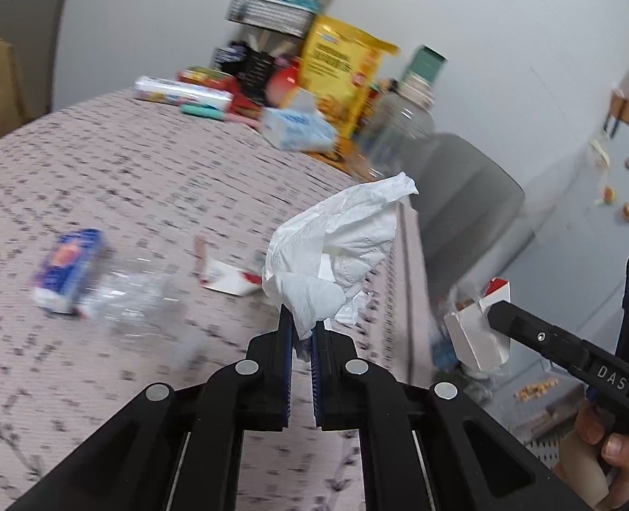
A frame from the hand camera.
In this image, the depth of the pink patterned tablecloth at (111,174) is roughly 27.8 cm.
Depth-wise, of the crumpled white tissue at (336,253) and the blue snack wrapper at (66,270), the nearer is the crumpled white tissue.
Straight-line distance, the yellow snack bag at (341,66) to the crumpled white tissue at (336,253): 62.3 cm.
